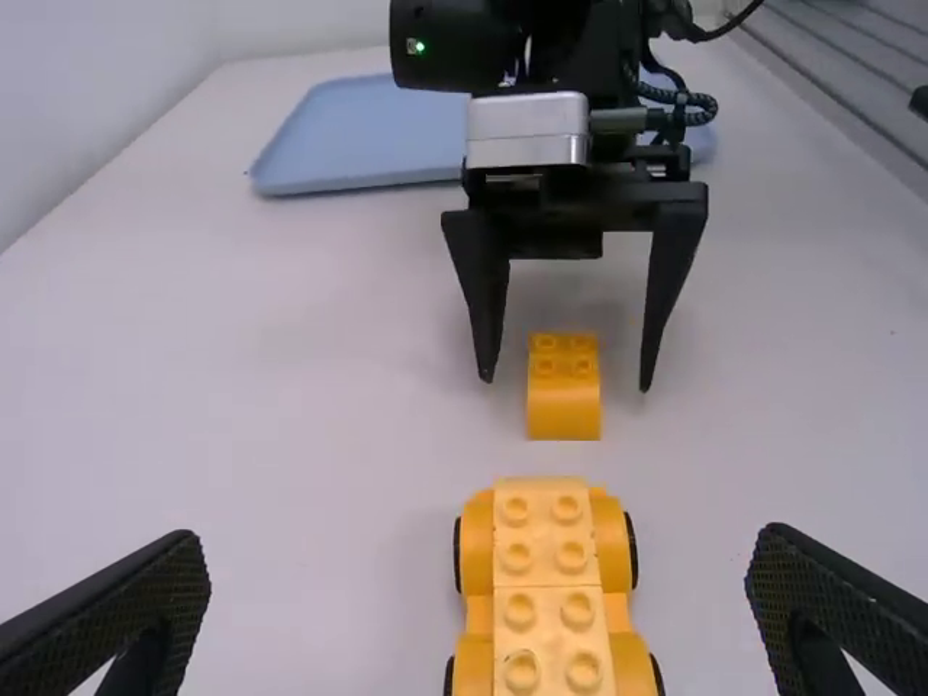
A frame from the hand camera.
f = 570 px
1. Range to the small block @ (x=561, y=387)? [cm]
Looks like 24.5cm.
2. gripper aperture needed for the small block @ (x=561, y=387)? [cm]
I'd put it at 3.1cm.
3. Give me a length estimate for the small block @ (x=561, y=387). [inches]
2.0in, roughly.
